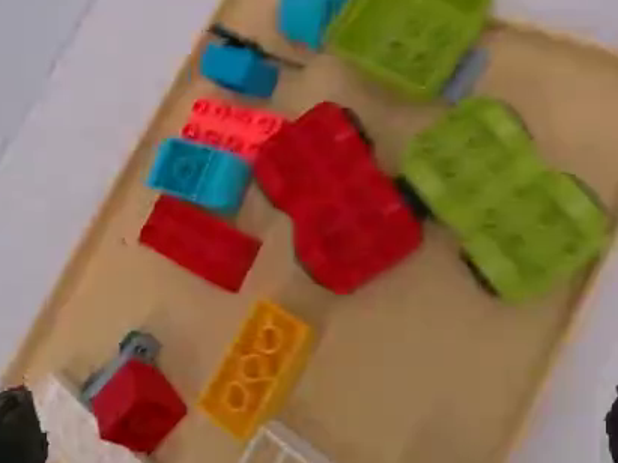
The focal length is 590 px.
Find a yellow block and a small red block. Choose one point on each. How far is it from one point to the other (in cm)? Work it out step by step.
Yellow block: pixel (257, 369), depth ≈ 29.6 cm
Small red block: pixel (137, 406), depth ≈ 29.8 cm
Offset in the image plane ≈ 6.5 cm
Depth offset = 29.8 − 29.6 = 0.2 cm
Total distance = √(offset in the image plane² + depth offset²) = √(6.5² + 0.2²) = 6.5 cm
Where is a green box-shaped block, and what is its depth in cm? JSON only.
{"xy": [409, 21], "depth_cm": 30.4}
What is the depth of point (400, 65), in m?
0.298
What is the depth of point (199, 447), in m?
0.312
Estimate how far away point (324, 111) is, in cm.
31.1
